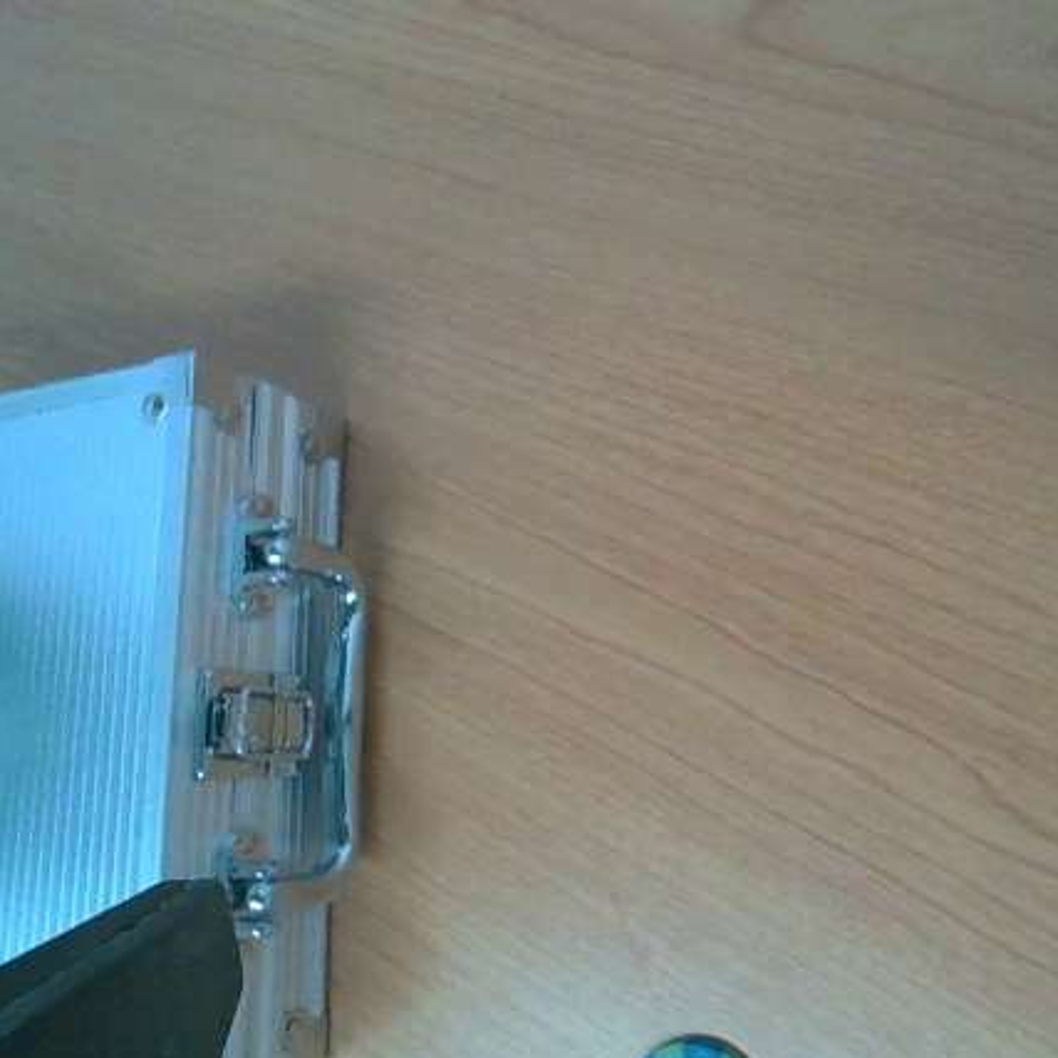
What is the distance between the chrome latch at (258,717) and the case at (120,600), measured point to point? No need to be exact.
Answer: 2 inches
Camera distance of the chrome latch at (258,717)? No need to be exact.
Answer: 10 inches
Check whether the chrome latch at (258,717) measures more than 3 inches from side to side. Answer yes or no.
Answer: No
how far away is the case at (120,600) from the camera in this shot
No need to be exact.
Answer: 10 inches
